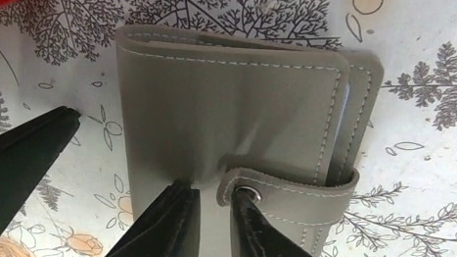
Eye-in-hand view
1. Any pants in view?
no
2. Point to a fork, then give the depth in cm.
I don't see any fork in this image.
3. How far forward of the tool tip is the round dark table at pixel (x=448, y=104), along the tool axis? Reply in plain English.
I don't see the round dark table anywhere in the frame.
